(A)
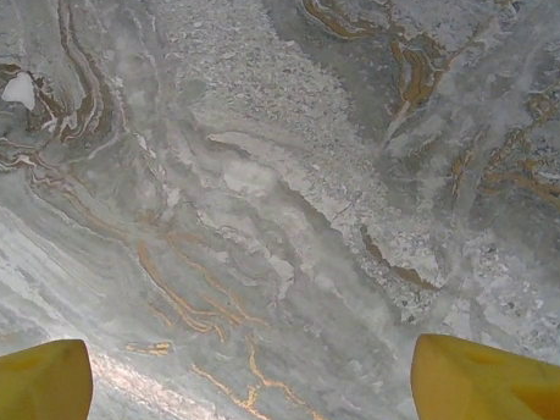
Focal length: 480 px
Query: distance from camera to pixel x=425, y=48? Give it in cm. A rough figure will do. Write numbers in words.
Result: Twenty-one centimetres
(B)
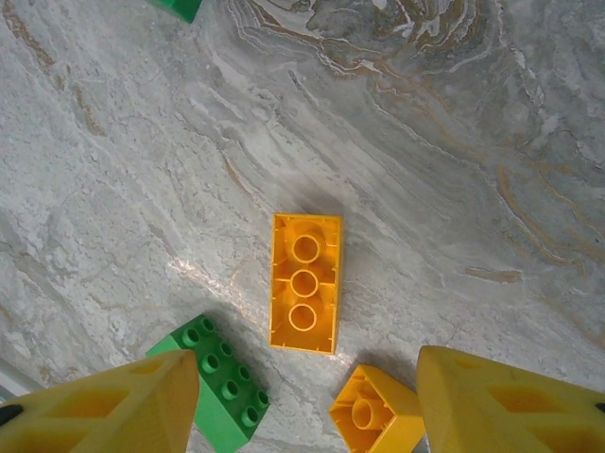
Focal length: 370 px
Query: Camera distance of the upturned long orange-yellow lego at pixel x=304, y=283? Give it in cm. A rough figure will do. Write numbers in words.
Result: Seventeen centimetres
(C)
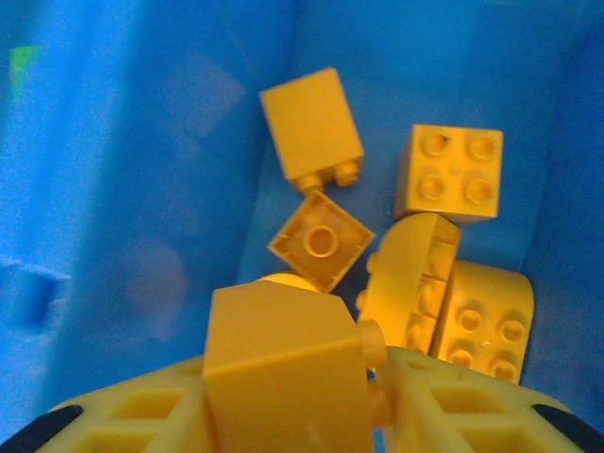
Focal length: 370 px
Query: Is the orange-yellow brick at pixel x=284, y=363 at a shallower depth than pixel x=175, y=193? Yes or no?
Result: Yes
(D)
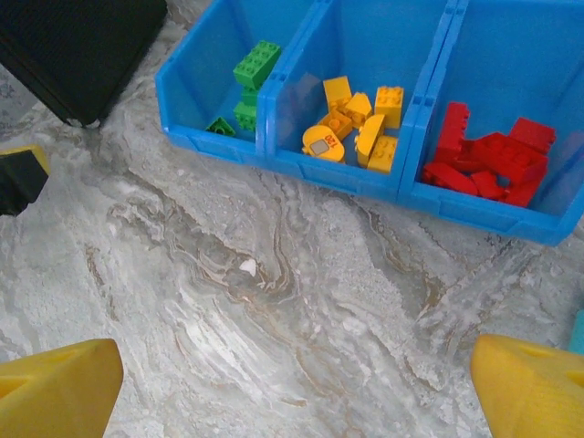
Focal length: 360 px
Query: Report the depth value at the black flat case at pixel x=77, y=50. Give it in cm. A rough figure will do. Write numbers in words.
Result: Fifty centimetres
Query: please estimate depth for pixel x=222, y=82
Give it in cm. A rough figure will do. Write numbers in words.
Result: Fifty-two centimetres
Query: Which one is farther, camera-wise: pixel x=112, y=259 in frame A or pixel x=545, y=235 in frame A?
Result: Pixel x=112, y=259 in frame A
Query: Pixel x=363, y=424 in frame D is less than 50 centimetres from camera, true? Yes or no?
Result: Yes
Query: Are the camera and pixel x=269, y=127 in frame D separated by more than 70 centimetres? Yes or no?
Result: No
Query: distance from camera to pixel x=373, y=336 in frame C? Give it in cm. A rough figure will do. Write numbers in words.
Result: Eight centimetres
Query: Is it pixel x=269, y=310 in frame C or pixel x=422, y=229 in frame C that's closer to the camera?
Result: Pixel x=269, y=310 in frame C
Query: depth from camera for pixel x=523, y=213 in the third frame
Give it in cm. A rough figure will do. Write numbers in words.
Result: Sixteen centimetres
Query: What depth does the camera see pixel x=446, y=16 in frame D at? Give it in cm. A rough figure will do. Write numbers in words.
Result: Thirty-eight centimetres
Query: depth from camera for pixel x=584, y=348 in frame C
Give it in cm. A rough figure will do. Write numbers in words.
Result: Twelve centimetres
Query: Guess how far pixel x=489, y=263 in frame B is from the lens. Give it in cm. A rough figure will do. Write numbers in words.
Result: Seventeen centimetres
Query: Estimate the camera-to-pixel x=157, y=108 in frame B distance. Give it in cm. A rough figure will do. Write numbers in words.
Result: Twenty centimetres
